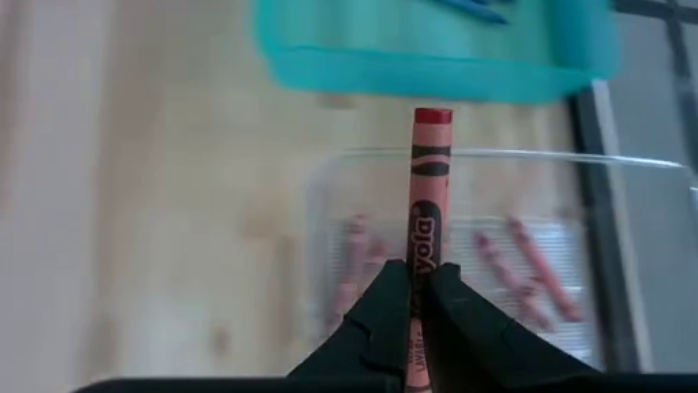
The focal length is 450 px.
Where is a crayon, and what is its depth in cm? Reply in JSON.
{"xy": [567, 310], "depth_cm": 33.0}
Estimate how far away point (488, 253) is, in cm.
32.9
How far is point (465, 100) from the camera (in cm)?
35.3
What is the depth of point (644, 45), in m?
1.507
